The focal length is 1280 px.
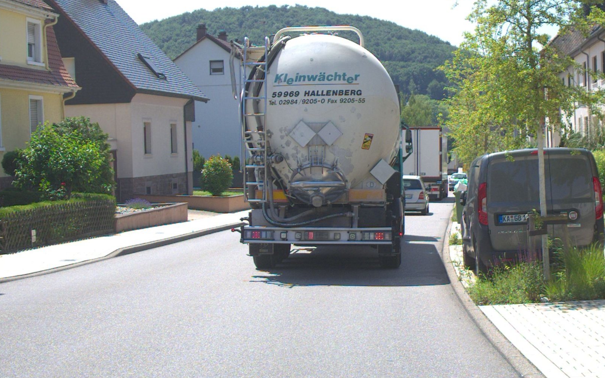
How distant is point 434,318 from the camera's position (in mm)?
14437

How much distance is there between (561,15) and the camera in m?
15.8

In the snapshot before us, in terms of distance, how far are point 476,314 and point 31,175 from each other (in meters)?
20.7

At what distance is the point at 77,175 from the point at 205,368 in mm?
22837

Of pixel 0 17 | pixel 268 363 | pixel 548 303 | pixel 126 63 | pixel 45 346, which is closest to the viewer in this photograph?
pixel 268 363

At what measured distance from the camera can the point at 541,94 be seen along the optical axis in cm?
1604

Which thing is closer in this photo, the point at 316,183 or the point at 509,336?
the point at 509,336

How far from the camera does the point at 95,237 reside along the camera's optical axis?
30760 millimetres

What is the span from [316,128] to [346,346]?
286 inches

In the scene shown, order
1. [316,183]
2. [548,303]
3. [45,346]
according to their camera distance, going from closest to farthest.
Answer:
1. [45,346]
2. [548,303]
3. [316,183]

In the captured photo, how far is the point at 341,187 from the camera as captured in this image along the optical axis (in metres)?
18.7

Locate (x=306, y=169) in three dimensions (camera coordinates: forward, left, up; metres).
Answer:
(19.14, -0.06, 0.29)

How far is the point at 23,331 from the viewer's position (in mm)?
13111

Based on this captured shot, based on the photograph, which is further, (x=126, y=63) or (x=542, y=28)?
(x=126, y=63)

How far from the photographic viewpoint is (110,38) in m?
51.8

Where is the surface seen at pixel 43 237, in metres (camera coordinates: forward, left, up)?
(27.20, 5.49, -1.03)

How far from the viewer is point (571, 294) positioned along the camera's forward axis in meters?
15.3

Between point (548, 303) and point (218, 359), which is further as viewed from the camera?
point (548, 303)

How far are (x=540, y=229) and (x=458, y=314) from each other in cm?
176

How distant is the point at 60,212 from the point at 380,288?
40.0 feet

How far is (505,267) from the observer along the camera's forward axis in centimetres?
1581

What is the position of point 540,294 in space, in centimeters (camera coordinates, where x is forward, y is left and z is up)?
(1535, -286, -126)

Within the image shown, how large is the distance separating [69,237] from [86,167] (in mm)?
3819
